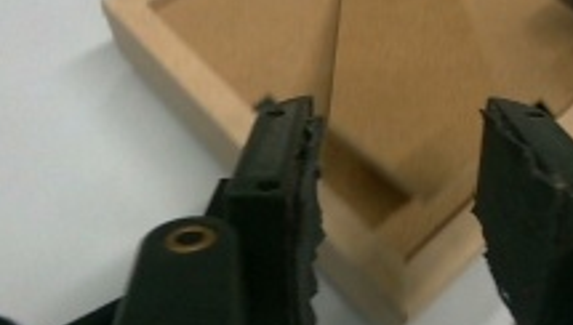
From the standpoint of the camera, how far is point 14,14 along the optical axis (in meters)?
0.208

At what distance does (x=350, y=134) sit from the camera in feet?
0.477

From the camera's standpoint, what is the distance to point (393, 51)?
0.158 meters

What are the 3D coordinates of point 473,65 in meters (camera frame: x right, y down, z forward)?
(0.053, -0.027, 0.158)

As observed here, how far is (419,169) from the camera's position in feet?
0.464

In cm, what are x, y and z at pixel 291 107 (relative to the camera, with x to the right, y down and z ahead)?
(0.1, -0.9, 10.0)

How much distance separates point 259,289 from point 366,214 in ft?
0.218

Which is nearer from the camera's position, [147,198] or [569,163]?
[569,163]

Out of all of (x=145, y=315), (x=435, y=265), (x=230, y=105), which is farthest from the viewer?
(x=230, y=105)

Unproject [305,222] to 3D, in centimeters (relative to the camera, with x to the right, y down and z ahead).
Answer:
(0.3, 0.9, 8.5)

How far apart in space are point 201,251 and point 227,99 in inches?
3.34

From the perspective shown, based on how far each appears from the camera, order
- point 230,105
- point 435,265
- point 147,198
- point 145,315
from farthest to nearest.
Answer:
1. point 147,198
2. point 230,105
3. point 435,265
4. point 145,315

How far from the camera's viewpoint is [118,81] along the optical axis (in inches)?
7.60

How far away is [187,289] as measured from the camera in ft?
0.213

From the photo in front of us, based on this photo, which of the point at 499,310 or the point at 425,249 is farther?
the point at 499,310

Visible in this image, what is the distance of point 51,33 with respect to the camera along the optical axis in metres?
0.203

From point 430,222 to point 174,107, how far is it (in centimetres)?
8.4

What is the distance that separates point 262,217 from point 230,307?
16 mm

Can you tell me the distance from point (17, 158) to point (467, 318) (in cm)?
13.7

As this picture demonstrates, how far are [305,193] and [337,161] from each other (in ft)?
0.209

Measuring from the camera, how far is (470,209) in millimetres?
136

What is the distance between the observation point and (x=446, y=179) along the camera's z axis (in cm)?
14.1
